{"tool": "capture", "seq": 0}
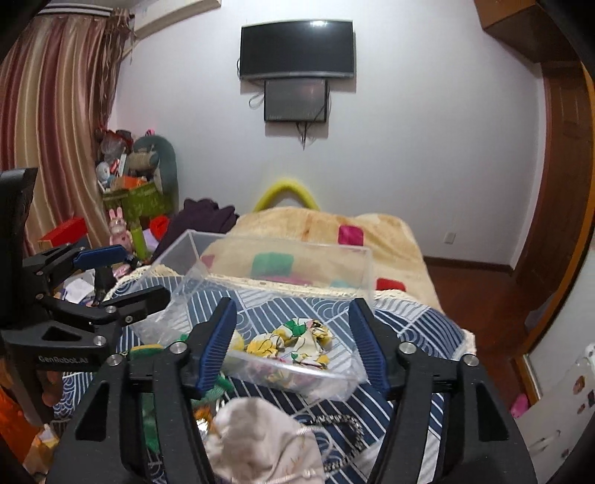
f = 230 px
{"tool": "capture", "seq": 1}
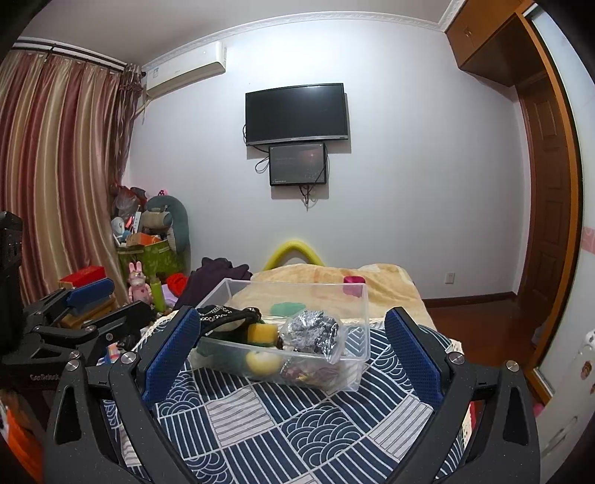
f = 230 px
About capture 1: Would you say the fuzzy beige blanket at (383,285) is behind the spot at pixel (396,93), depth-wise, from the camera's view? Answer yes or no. no
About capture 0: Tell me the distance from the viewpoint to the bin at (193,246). 317 mm
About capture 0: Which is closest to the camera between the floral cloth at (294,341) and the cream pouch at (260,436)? the cream pouch
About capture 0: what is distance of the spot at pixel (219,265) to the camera 325 mm
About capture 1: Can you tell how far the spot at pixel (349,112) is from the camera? 1381 mm
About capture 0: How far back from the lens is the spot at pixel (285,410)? 175 mm
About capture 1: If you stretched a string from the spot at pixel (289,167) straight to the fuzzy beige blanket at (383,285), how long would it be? 1029 mm
